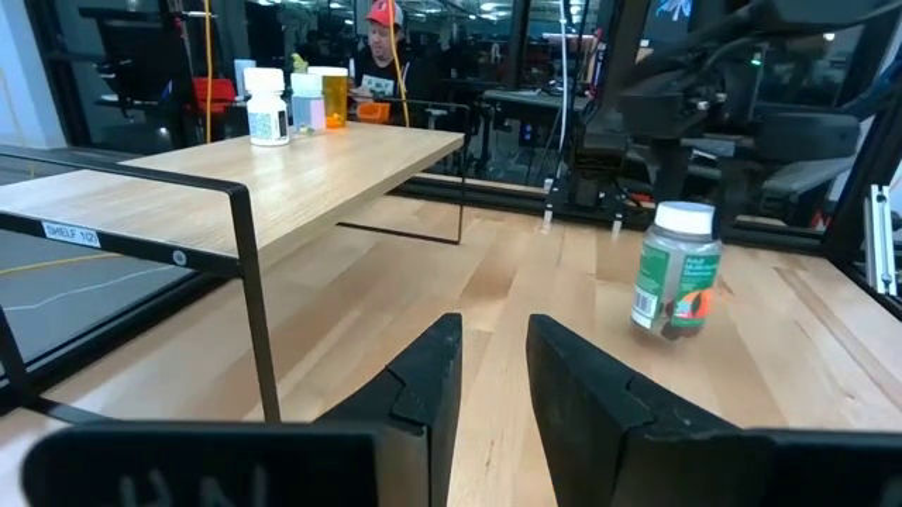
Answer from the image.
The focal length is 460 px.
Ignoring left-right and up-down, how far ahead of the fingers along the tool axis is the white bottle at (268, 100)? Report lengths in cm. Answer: 36.6cm.
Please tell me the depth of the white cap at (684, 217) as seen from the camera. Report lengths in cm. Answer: 39.2cm.
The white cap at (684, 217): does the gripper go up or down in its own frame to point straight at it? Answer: Down.
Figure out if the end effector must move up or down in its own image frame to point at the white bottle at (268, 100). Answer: Up.
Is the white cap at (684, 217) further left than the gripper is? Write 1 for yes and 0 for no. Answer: 0
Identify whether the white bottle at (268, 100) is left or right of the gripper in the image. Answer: Left.
